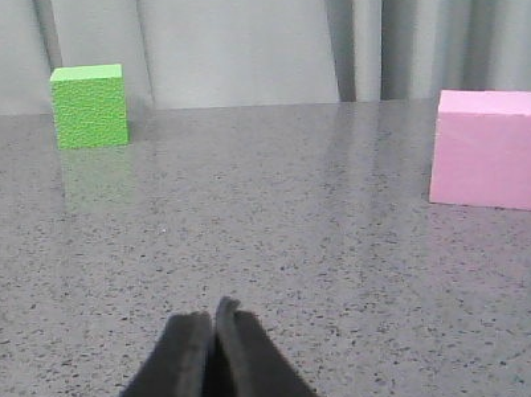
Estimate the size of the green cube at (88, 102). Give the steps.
Real size ≈ 6.9 cm
Endpoints: (86, 67), (92, 146)
Size in the image = √((92 − 86)² + (146 − 67)²) = 79 px
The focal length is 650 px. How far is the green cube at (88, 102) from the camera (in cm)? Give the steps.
Depth = focal length × real size / size in the image = 650 × 6.9 / 79 = 56.8 cm
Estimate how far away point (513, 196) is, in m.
0.396
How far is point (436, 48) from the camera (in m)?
0.676
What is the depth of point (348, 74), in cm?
69.1
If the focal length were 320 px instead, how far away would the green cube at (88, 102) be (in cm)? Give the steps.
Depth = focal length × real size / size in the image = 320 × 6.9 / 79 = 27.9 cm
